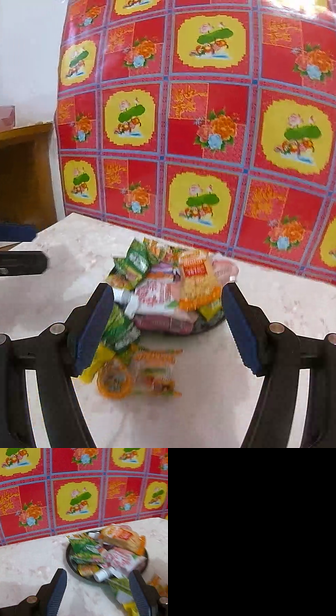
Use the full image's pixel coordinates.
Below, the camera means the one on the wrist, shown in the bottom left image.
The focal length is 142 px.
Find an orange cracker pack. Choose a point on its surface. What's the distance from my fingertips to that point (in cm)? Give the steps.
Where the fingertips would meet: pixel (96, 572), depth ≈ 13.1 cm
Orange cracker pack: pixel (121, 538), depth ≈ 27.9 cm
Forward = object depth − fingertip depth = 27.9 − 13.1 = 14.8 cm
Right of the fingertips ≈ 4.9 cm
Down from the fingertips ≈ -2.8 cm
Distance = √(forward² + right² + down²) = √(14.8² + 4.9² + (-2.8)²) = 15.8 cm
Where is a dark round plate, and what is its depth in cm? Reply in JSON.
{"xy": [71, 565], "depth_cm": 26.2}
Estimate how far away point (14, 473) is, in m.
0.26
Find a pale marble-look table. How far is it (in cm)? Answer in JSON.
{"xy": [21, 581], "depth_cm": 23.8}
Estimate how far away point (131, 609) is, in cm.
18.7
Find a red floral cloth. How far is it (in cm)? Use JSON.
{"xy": [65, 453], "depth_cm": 28.6}
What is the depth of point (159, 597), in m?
0.08
